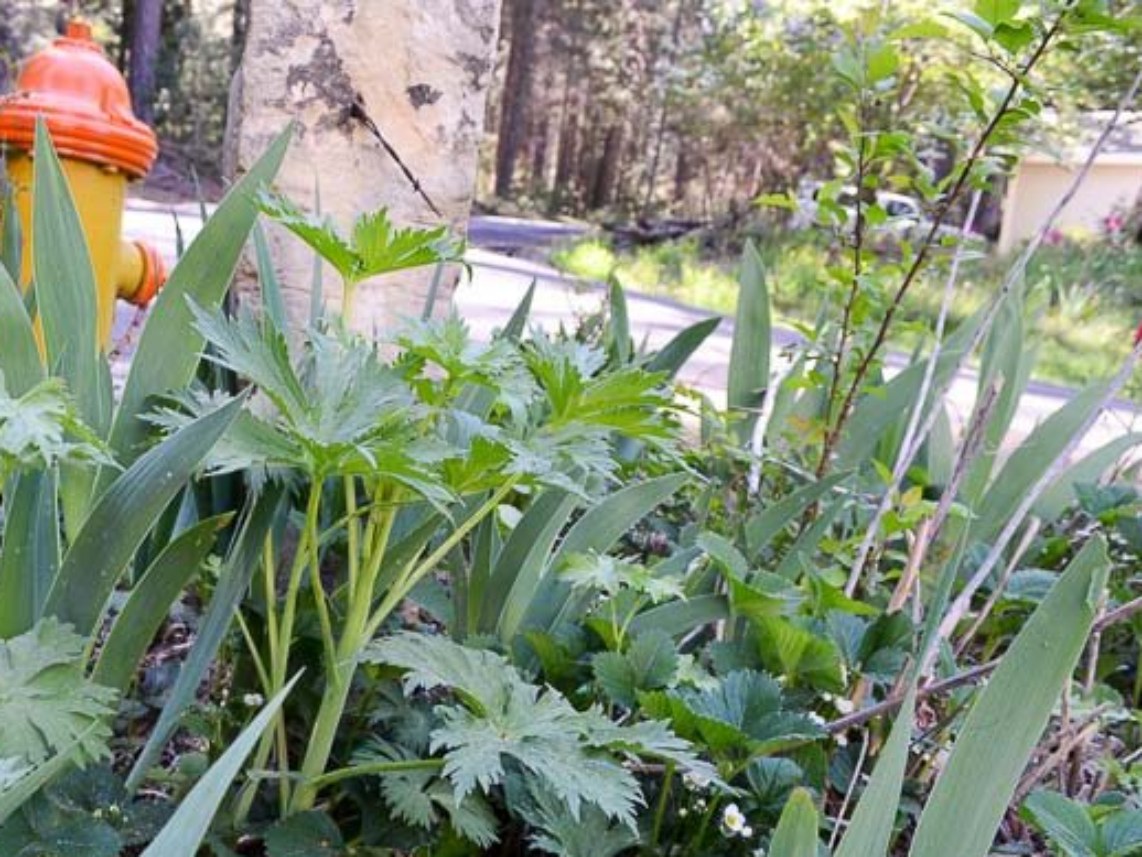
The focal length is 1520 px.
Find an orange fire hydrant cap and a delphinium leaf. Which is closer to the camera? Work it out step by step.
Orange fire hydrant cap: pixel (73, 106), depth ≈ 207.3 cm
Delphinium leaf: pixel (27, 697), depth ≈ 107.1 cm
Compare the depths: 107.1 < 207.3
Closer: delphinium leaf
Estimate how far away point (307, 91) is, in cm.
181.0
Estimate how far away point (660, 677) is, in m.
1.290
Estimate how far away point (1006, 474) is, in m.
2.087
